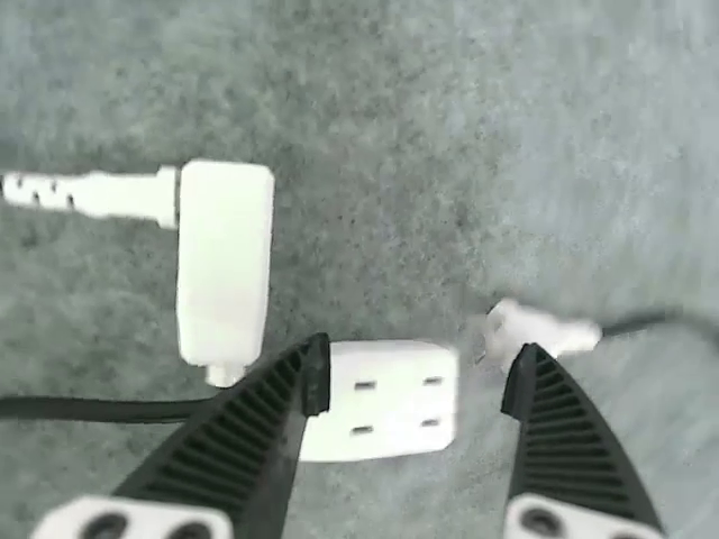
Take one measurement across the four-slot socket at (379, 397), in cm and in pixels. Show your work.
Real size ≈ 3.6 cm
Edges: (379, 340), (379, 457)
Apparent size = 457 − 340 = 117 px
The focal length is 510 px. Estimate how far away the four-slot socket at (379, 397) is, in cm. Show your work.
Depth = focal length × real size ÷ apparent size = 510 × 3.6 ÷ 117 = 15.7 cm
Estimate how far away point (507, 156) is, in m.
0.18
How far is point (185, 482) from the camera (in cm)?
8.2
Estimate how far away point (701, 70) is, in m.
0.21
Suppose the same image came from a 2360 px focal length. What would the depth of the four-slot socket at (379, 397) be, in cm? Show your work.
Depth = focal length × real size ÷ apparent size = 2360 × 3.6 ÷ 117 = 72.6 cm
